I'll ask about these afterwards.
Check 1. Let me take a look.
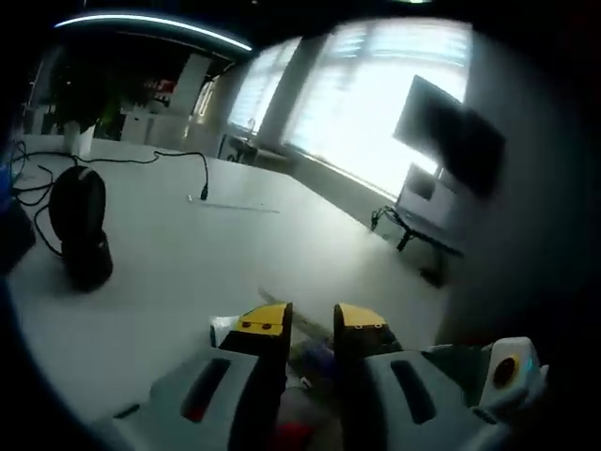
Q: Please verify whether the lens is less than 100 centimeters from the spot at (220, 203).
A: Yes.
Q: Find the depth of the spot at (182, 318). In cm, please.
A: About 18.9 centimeters.
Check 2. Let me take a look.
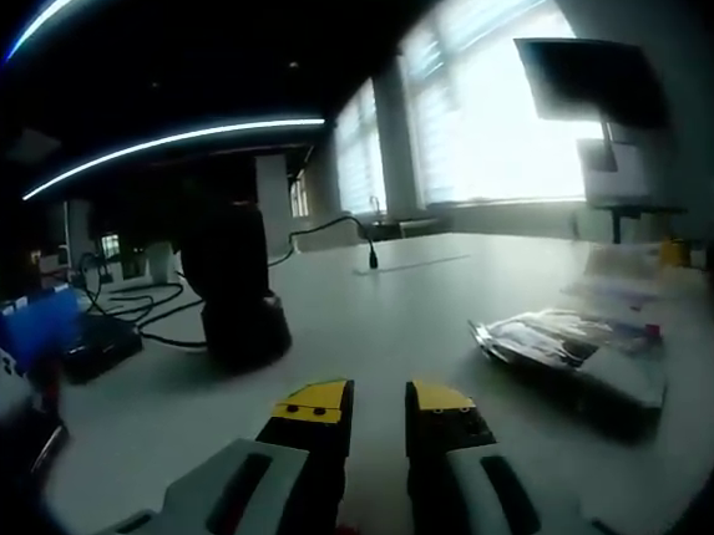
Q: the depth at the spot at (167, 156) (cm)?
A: 309.1 centimeters.
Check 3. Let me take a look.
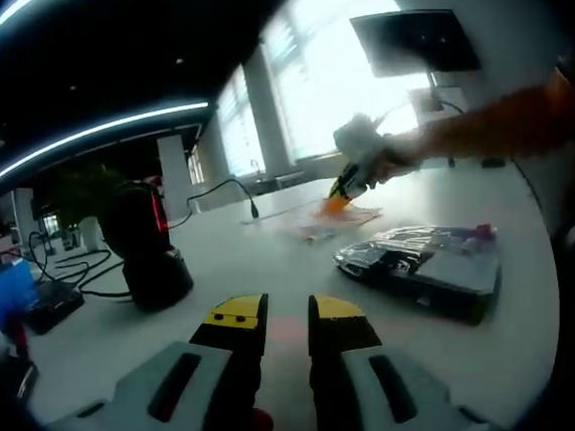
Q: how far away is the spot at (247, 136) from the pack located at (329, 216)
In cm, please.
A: roughly 301.8 centimeters
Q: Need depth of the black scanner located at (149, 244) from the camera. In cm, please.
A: Roughly 19.5 centimeters from the viewpoint.
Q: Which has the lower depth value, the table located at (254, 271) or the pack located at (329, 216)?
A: That's the table.
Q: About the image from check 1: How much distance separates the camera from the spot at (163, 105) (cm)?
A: About 317.5 centimeters.
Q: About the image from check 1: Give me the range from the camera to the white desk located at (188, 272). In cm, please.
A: 26.5 centimeters.
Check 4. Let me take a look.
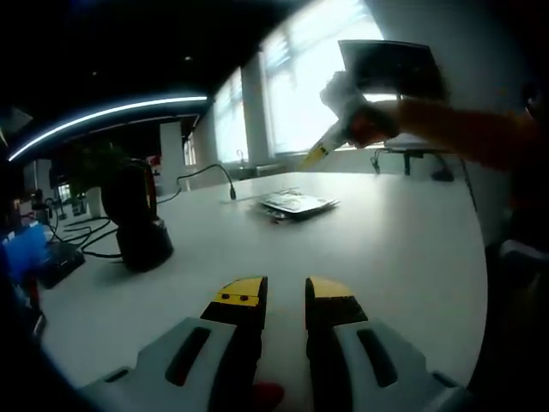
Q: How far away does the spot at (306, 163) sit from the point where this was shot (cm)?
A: 37.6 centimeters.
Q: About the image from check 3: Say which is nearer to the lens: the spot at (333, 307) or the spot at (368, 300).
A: The spot at (333, 307) is closer.
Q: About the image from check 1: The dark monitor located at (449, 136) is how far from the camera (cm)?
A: It's roughly 67.8 centimeters from the lens.
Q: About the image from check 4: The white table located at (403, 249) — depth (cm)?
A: Its depth is about 18.1 centimeters.
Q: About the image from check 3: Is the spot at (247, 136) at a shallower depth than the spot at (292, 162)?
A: No.
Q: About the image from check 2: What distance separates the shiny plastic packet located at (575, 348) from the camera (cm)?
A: Maybe 12.7 centimeters.
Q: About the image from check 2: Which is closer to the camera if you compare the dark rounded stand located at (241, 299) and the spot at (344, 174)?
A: It's the dark rounded stand located at (241, 299).
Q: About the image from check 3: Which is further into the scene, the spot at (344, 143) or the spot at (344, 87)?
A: The spot at (344, 87) is the more distant one.
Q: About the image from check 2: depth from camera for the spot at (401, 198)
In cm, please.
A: The depth is 258.7 centimeters.
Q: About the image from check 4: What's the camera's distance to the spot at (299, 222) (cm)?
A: I'd say 34.9 centimeters.
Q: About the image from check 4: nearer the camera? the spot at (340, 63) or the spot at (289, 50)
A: The spot at (340, 63) is closer to the camera.
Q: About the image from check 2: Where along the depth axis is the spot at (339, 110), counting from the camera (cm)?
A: I'd estimate 367.0 centimeters.
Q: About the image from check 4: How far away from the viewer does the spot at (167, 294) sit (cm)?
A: The camera is 15.3 centimeters from the spot at (167, 294).
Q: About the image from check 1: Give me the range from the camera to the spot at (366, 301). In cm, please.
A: Looks like 37.4 centimeters.
